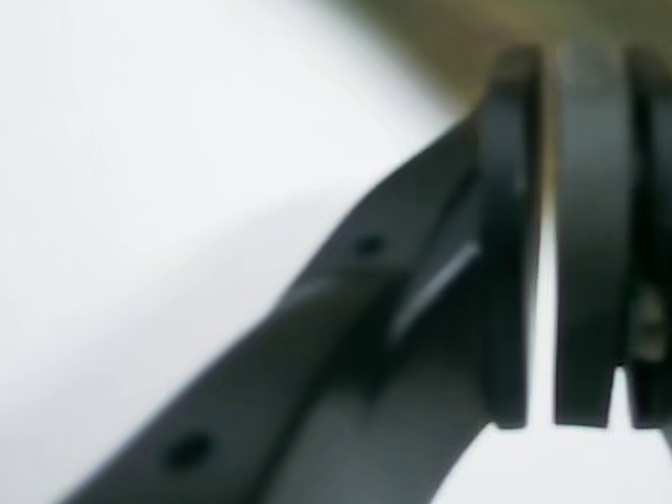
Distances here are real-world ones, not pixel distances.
* **distance between the point at (224,424) and the point at (62,274):** 14.5 cm
* **depth of the point at (62,274):** 20.6 cm
* **the point at (287,268) camera depth:** 18.2 cm
* **the point at (287,268) ↔ the point at (105,178) distance:** 4.2 cm
* **Distance (the point at (243,145), the point at (299,95)):** 1.5 cm
* **camera depth of the point at (176,278):** 19.4 cm
* **the point at (243,145) z distance from camera:** 17.8 cm
